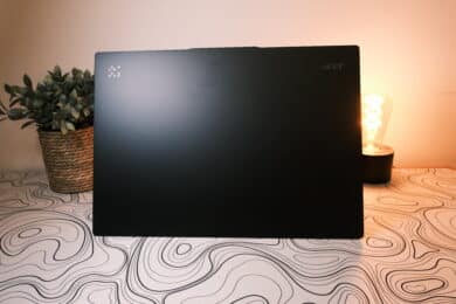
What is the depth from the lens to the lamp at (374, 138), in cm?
63.9
